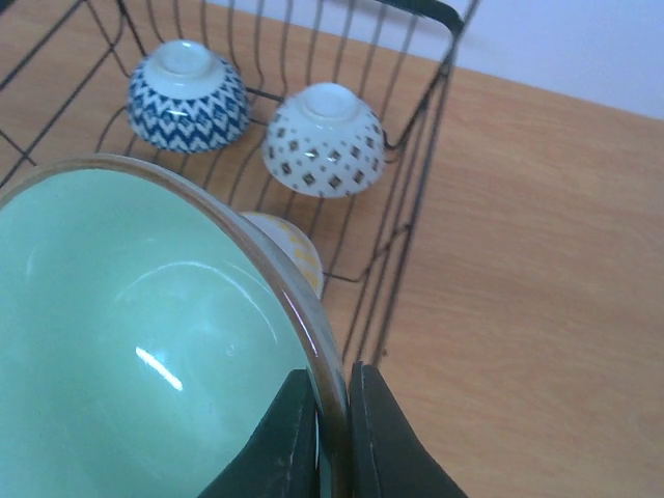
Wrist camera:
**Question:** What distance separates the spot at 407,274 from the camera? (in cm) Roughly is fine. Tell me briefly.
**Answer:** About 38 cm.

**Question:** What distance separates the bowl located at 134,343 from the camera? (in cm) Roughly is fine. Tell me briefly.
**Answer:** About 13 cm.

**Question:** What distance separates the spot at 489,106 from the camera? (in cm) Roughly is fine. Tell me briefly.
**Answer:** About 48 cm.

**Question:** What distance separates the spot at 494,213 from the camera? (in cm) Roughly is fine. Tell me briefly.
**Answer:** About 42 cm.

